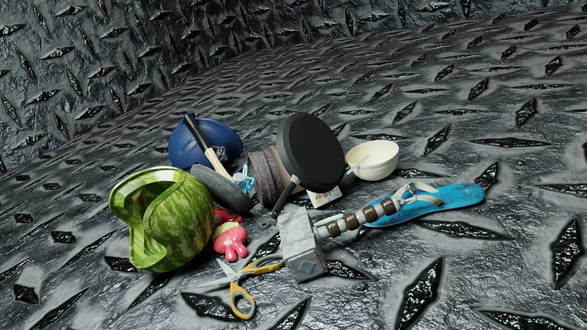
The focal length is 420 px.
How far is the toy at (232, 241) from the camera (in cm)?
107.9
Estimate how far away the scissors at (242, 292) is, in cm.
94.8
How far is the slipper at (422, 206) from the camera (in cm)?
100.3
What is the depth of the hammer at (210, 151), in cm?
131.0
